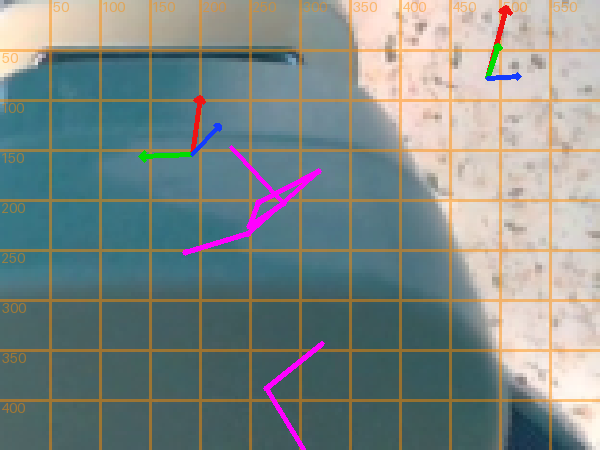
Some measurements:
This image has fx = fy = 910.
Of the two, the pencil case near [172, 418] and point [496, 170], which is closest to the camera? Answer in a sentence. The nearer to the camera, of the pencil case near [172, 418] and point [496, 170], is the pencil case near [172, 418].
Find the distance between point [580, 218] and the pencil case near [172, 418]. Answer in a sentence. The distance of point [580, 218] from the pencil case near [172, 418] is about 6 inches.
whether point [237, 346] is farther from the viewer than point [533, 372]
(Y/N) N
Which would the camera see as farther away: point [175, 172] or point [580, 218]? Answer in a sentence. Of the pair point [175, 172] and point [580, 218], the one farther out is point [580, 218].
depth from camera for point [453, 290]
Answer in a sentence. Measured from the camera, point [453, 290] is 2 inches away.
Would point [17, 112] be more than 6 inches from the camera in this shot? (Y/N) N
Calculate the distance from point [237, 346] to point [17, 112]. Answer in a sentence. The distance from point [237, 346] to point [17, 112] is 1 inch.
